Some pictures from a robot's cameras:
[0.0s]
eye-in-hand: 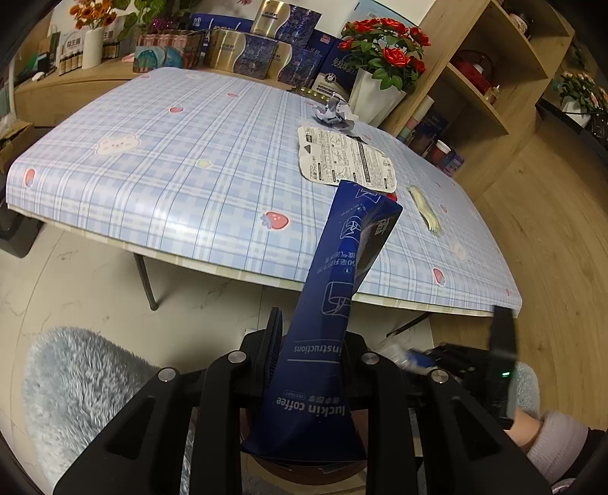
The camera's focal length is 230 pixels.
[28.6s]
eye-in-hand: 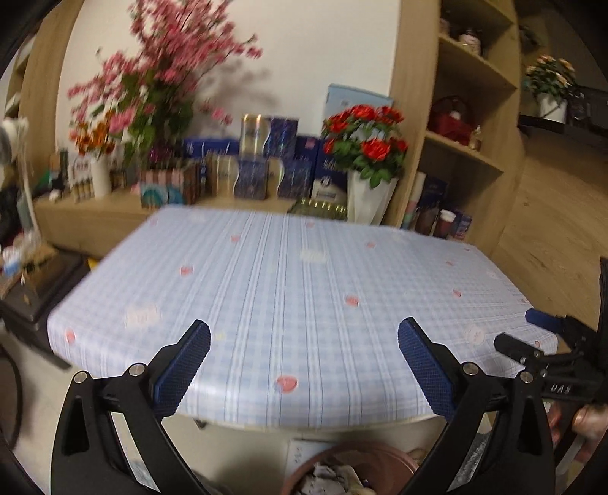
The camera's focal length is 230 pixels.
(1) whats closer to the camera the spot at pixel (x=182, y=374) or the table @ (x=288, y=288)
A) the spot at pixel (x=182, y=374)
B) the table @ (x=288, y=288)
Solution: A
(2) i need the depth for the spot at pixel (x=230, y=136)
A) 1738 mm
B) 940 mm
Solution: B
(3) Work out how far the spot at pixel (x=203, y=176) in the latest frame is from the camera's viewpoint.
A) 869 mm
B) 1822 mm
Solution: A
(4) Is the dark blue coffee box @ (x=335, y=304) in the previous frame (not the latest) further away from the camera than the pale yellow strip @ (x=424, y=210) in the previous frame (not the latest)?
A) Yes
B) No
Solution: B
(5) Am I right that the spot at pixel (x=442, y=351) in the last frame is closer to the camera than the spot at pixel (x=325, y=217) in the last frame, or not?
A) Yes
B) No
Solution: A
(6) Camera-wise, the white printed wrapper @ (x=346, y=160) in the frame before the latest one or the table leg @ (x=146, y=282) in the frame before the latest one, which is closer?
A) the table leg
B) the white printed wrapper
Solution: B
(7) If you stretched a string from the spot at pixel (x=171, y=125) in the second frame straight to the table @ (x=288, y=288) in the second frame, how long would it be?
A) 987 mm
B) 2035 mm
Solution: A
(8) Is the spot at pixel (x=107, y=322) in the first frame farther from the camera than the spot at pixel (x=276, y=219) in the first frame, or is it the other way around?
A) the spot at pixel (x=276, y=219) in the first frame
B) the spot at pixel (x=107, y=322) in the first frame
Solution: B
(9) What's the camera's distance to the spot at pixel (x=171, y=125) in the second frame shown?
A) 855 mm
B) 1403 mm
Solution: A
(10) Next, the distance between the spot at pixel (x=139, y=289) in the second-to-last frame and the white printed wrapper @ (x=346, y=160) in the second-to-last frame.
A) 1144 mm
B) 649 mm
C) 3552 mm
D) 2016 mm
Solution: B
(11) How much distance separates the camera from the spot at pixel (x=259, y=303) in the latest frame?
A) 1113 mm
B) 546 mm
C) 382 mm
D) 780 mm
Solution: C
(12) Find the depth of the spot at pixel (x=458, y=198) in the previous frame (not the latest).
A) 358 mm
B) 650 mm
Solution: B
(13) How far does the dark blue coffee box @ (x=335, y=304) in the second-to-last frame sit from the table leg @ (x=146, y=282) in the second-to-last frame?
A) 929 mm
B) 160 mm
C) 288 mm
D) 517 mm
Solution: D
